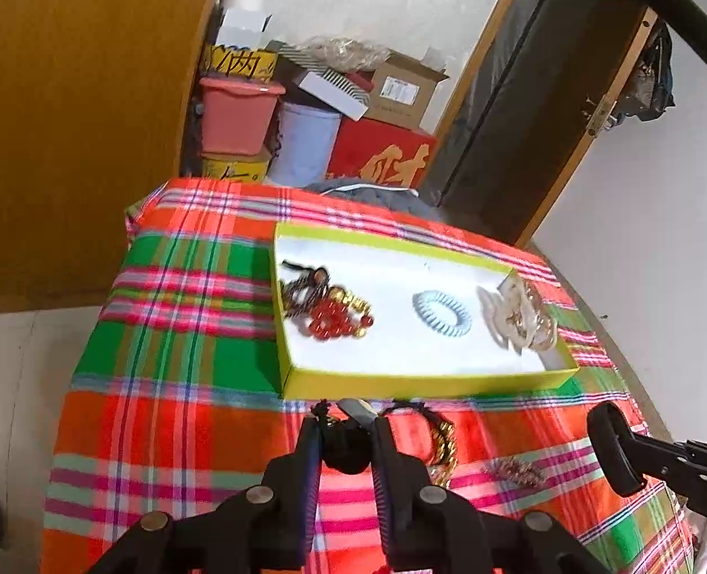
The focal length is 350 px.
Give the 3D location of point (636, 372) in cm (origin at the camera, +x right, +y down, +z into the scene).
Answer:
(148.7, 37.7, 133.5)

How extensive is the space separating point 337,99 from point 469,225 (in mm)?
1333

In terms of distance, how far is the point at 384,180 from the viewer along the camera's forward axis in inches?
49.49

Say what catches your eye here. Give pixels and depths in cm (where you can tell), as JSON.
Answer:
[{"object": "pale blue coil tie", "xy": [441, 311]}, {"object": "dark cord", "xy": [346, 448]}, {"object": "yellow-green tray", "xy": [409, 381], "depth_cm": 21.0}, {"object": "gold bead bracelet", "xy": [443, 440]}, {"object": "door", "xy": [550, 111], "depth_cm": 162.0}]

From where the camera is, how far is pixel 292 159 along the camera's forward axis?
98.6 centimetres

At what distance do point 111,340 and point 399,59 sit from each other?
109.7 centimetres

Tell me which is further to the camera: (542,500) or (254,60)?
(254,60)

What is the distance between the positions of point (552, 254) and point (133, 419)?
86.56 inches

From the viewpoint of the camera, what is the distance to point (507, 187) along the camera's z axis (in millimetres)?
1967

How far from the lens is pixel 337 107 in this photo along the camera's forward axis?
2.969 feet

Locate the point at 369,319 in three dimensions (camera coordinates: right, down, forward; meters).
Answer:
(0.011, 0.024, 0.256)

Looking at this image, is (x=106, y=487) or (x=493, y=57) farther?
(x=493, y=57)

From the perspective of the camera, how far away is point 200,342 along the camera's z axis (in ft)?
0.686

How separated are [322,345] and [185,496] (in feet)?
0.444

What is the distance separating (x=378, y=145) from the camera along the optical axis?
1.132 meters

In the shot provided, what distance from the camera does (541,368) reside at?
0.316 metres

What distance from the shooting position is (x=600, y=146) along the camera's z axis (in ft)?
4.942

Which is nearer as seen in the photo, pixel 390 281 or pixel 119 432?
pixel 119 432
